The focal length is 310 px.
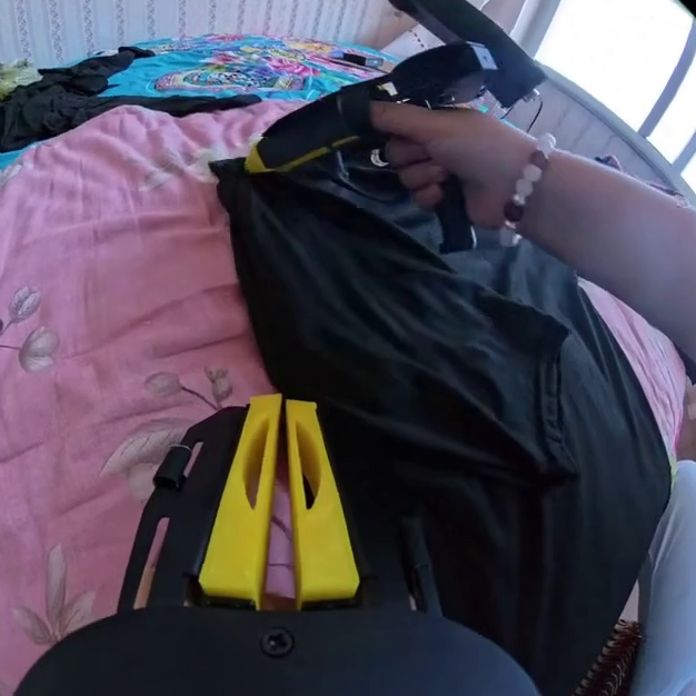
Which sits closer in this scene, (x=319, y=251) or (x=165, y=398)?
(x=165, y=398)

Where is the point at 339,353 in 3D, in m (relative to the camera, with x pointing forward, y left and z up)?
(0.187, 0.005, -0.003)

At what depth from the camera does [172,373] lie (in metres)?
0.156

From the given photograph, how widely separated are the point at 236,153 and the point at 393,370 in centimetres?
28.4

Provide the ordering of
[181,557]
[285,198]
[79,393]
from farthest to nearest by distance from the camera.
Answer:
[285,198], [79,393], [181,557]

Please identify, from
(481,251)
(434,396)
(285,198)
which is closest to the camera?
(434,396)

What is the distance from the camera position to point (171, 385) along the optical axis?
15.3cm

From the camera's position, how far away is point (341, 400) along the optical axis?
0.177 metres

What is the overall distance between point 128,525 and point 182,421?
2.41 inches

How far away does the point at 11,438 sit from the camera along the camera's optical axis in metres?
0.103

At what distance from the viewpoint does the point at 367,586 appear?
0.056 m

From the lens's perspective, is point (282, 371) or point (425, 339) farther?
point (425, 339)

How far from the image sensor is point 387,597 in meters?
0.053

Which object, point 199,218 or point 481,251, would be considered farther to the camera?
point 481,251

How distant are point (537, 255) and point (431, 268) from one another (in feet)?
0.728

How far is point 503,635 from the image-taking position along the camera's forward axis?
132 millimetres

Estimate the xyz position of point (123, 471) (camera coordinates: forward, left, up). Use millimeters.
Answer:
(120, 110, -60)

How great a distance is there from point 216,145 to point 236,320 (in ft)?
0.829

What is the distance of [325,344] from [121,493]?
0.140 metres

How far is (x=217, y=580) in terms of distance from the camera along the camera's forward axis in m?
0.050

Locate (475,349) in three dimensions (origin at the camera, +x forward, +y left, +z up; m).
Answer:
(0.226, -0.094, 0.001)

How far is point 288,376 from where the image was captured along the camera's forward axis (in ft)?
0.594

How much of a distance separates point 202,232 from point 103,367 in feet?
0.409
